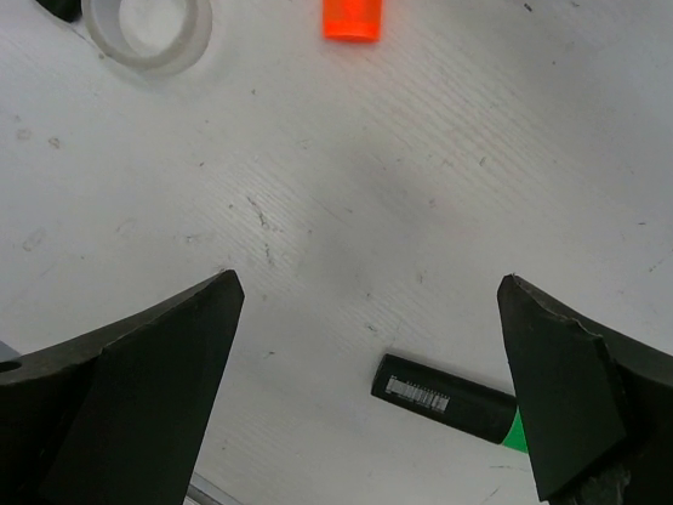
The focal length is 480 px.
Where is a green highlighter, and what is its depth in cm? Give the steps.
Pixel: (450, 399)
Opposite edges: (446, 425), (463, 379)
Span in pixels = √((463 - 446)² + (425 - 379)²) = 49 px
Physical span ≈ 2.5 cm
Depth = focal length × physical span / span in pixels = 480 × 2.5 / 49 = 24.5 cm
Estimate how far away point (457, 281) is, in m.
0.246
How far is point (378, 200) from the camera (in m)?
0.237
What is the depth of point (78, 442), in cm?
7.3
